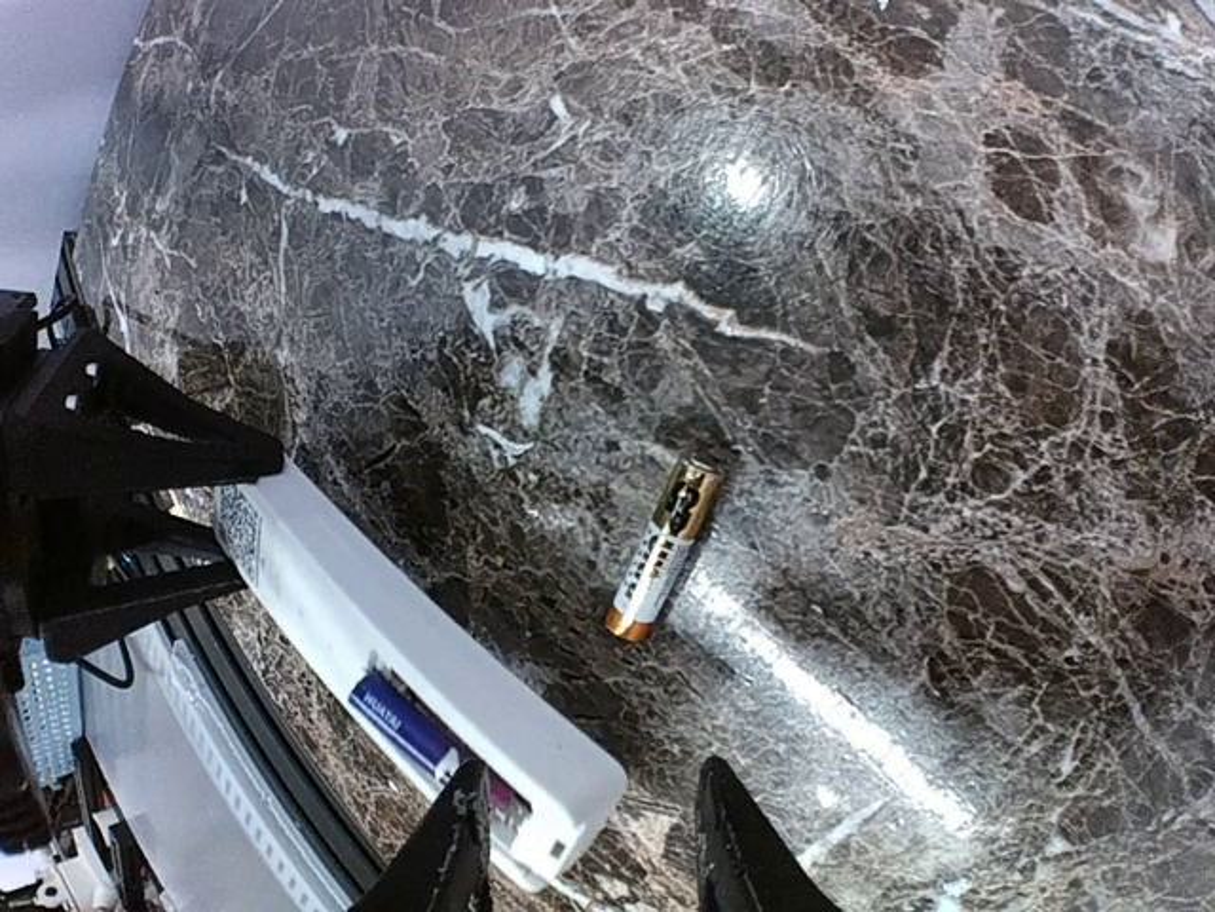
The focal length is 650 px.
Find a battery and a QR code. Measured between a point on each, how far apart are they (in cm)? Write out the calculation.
Battery: pixel (686, 504), depth ≈ 12.8 cm
QR code: pixel (238, 523), depth ≈ 16.9 cm
Difference across the image ≈ 12.1 cm
Depth difference = 16.9 − 12.8 = 4.1 cm
Distance = √(difference across the image² + depth difference²) = √(12.1² + 4.1²) = 12.8 cm
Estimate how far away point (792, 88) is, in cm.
11.7
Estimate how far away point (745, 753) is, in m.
0.136
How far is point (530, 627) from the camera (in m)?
0.166
